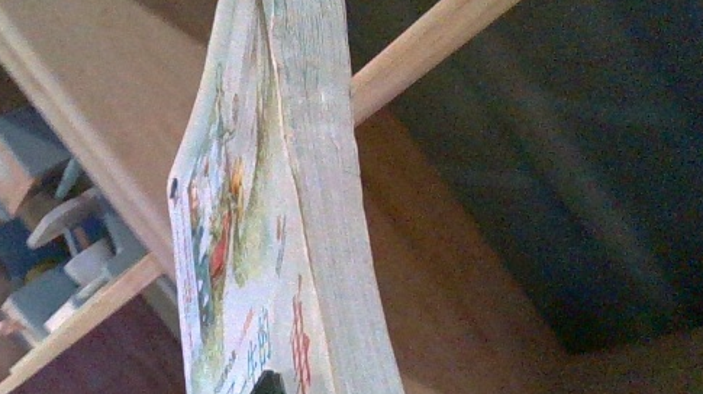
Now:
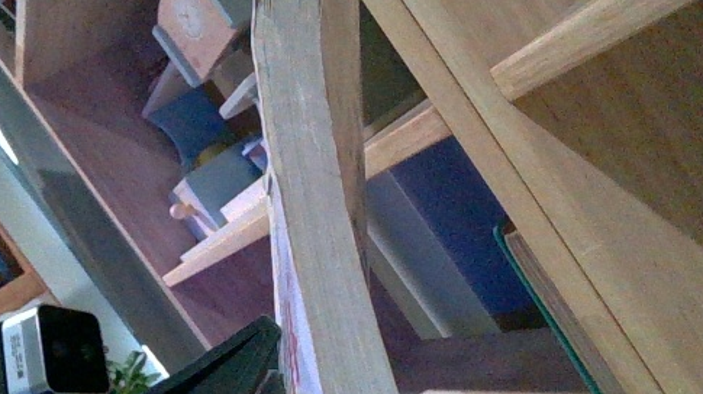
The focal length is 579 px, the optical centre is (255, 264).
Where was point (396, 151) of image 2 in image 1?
[135, 282]
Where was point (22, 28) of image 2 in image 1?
out of view
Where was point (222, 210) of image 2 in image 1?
[46, 323]
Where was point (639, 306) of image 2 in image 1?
hidden
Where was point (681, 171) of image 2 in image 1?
hidden
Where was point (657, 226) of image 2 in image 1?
hidden
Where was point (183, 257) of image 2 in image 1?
[11, 369]
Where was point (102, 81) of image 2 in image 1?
out of view
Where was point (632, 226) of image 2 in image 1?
hidden
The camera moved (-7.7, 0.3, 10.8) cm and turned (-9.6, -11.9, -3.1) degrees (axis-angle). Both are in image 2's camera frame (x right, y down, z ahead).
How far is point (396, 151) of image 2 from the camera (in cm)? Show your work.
Same point in image 1: (135, 282)
Lens distortion: small
Without the rotation = (135, 282) rotated by (9.6, 11.9, 3.1) degrees = (258, 182)
Shift in x = 258 - 396 = -138 px
Pixels from centre = 258 - 255 = 3 px
Depth = (focal length · move right - pixels from centre · move ahead) / shift = (579 · (-7.7) - 3 · 10.8) / (-138) = (-4458.3 - 32.4) / (-138) = -4490.7 / (-138) = 32.5 cm
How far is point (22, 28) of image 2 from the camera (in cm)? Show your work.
Same point in image 1: out of view, so can't triangulate
Depth ≈ 64.7 cm
